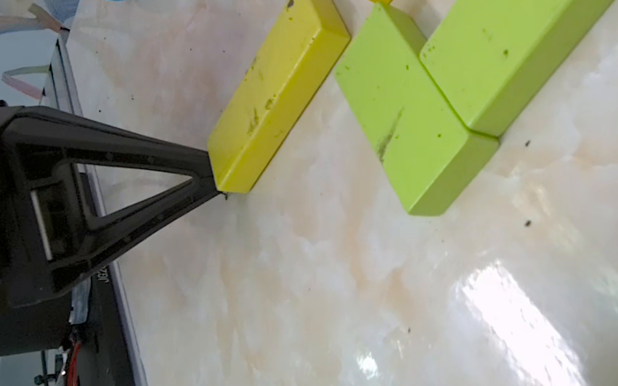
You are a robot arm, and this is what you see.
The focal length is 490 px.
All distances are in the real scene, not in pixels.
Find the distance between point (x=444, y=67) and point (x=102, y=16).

420 millimeters

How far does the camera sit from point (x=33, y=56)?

615 millimeters

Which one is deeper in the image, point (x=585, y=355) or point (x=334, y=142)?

point (x=334, y=142)

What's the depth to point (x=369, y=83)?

155 millimeters

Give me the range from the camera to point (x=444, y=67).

129 millimeters

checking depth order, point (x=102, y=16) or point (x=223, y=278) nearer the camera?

point (x=223, y=278)

